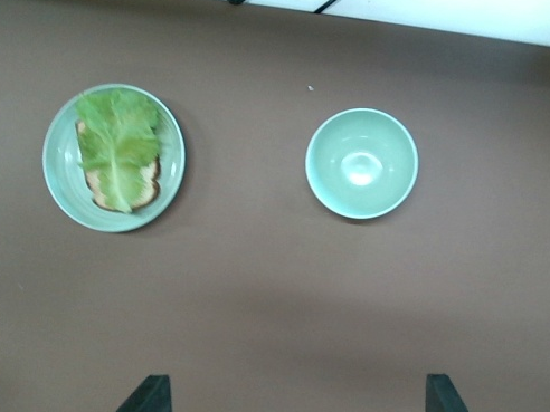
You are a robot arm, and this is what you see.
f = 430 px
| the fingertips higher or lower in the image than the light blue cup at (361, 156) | Lower |
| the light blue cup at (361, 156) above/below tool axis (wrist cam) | Up 10.9 cm |
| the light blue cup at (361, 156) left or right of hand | Right |
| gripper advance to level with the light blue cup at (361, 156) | 41.2 cm |
